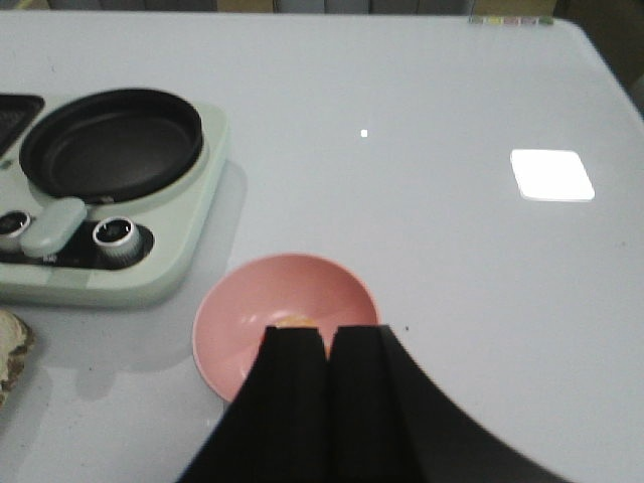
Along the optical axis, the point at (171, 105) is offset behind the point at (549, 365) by 12 cm.
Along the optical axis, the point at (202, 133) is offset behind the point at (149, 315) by 8 cm.
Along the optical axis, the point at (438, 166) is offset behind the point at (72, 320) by 14 cm.
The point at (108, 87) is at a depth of 68 cm.
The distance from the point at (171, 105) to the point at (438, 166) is 30 cm.
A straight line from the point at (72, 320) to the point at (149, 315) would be 6 cm long.
